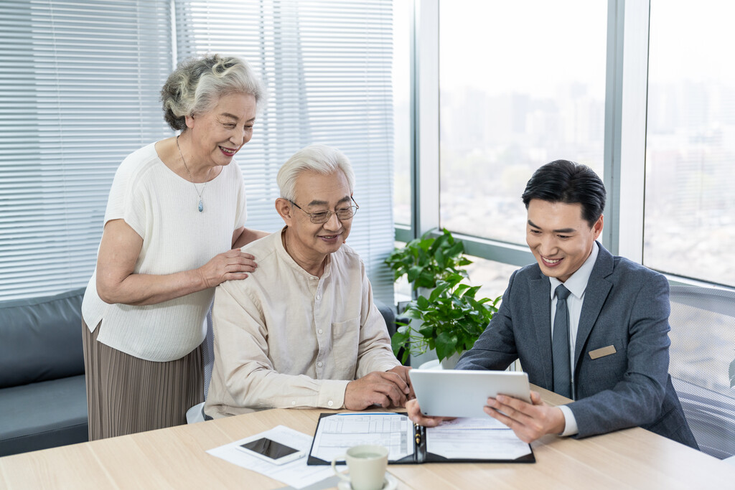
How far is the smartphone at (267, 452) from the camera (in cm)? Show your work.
Opposite edges: (239, 446), (304, 454)
Actual size across the view ≈ 15.1 cm
Size in the image = sqrt((304 - 239)^2 + (454 - 446)^2) = 65 px
Focal length ≈ 660 px
Distance from the camera = focal length * actual size / size in the image = 660 * 15.1 / 65 = 153.3 cm
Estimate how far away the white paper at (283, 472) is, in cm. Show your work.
Opposite edges: (207, 451), (333, 474)
Actual size across the view ≈ 28.3 cm
Size in the image = sqrt((333 - 207)^2 + (474 - 451)^2) = 128 px
Distance from the camera = focal length * actual size / size in the image = 660 * 28.3 / 128 = 145.9 cm
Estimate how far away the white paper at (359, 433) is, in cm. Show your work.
Opposite edges: (313, 439), (414, 437)
Actual size across the view ≈ 24.4 cm
Size in the image = sqrt((414 - 313)^2 + (439 - 437)^2) = 101 px
Distance from the camera = focal length * actual size / size in the image = 660 * 24.4 / 101 = 159.4 cm
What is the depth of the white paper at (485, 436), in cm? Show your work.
Opposite edges: (426, 443), (528, 444)
Actual size across the view ≈ 23.9 cm
Size in the image = sqrt((528 - 426)^2 + (444 - 443)^2) = 102 px
Distance from the camera = focal length * actual size / size in the image = 660 * 23.9 / 102 = 154.6 cm
